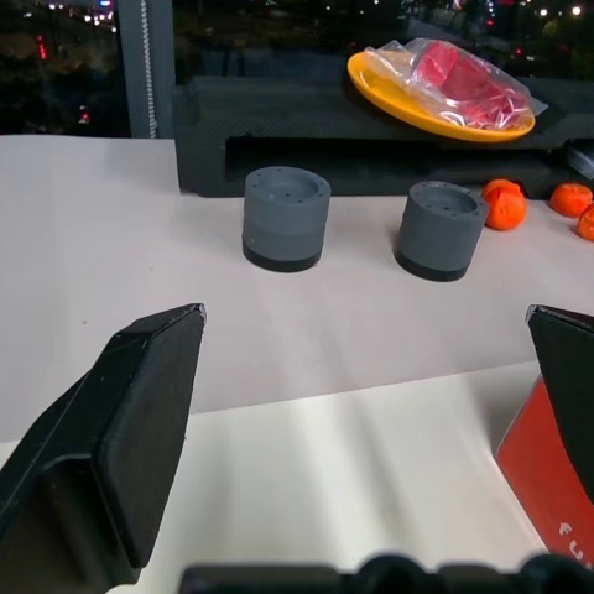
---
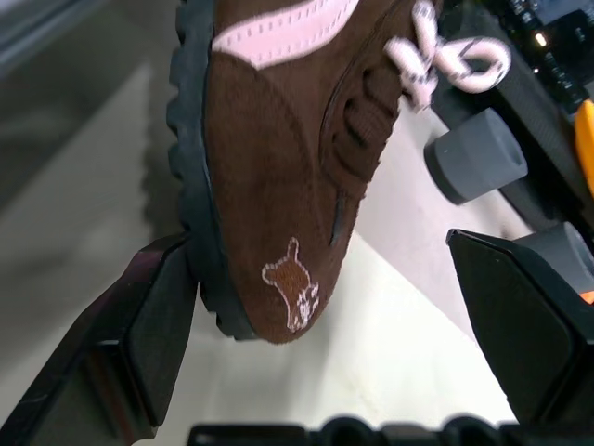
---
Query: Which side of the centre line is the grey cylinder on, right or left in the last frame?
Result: right
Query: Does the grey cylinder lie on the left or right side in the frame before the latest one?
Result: right
